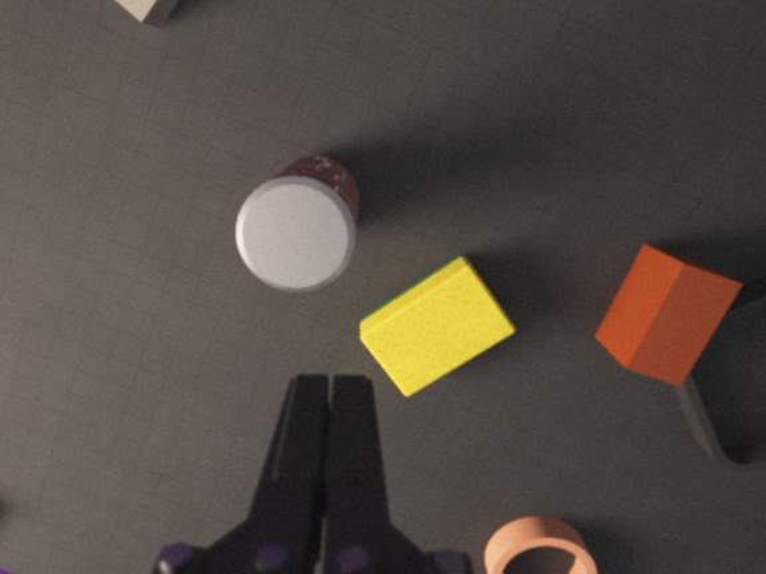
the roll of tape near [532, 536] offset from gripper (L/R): Right: 0.16 m
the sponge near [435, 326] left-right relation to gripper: Right
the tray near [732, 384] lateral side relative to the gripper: Right
